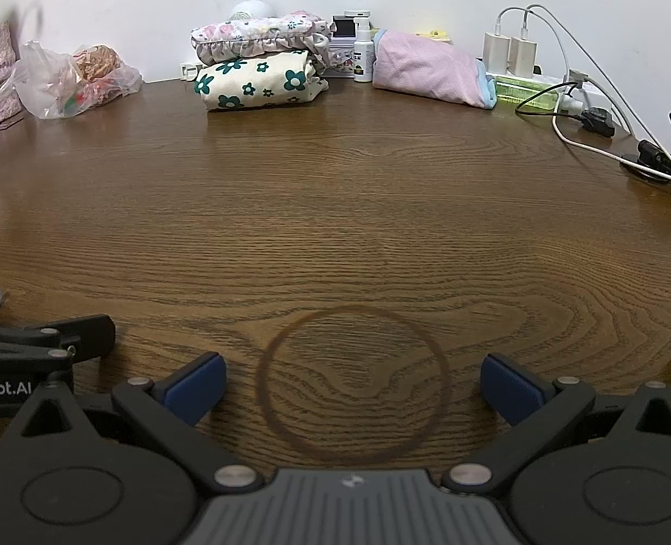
how much farther is the folded pink garment @ (430,67) compared to the surface at (467,405)
Measure in m. A rough figure will do. Reply in plain English. Answer: The folded pink garment @ (430,67) is farther by 0.29 meters.
does the surface at (488,152) sit further than 0.6 meters away from the lens
(Y/N) Answer: N
Checking: how far is the surface at (225,431) from my camera right now (m)? A rough figure will do. Reply in plain English. Answer: Around 0.14 meters.
Which is closer to the camera if you compare the surface at (58,122) and the surface at (183,475)? Reply in plain English. Answer: It looks like the surface at (183,475) is nearer.
Need the closer of the surface at (213,337) and the surface at (554,138) to the camera. Reply in plain English. Answer: The surface at (213,337) sits closer.
What's the 3D distance the folded pink garment @ (430,67) to the surface at (213,337) (m)? A rough figure will do. Reply in plain English. Answer: I get 0.42 meters.
